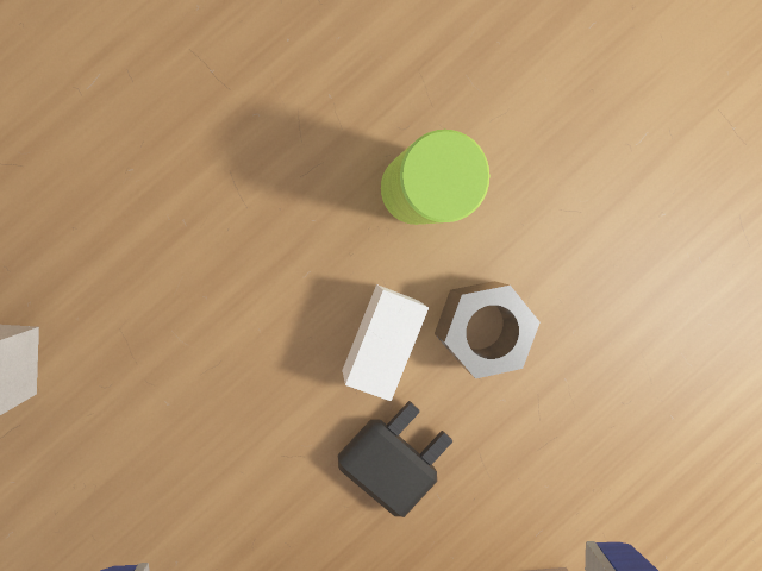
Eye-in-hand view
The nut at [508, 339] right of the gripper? yes
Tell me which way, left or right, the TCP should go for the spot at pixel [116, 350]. left
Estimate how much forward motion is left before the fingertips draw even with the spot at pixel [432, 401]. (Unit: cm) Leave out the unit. 15.5
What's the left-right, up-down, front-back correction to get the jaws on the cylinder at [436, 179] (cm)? right by 2.6, up by 7.6 and forward by 10.2
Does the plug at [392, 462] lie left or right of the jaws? right
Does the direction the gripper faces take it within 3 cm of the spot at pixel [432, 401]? no
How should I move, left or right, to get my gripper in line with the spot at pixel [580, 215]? right
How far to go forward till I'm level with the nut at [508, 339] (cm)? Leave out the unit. 14.7
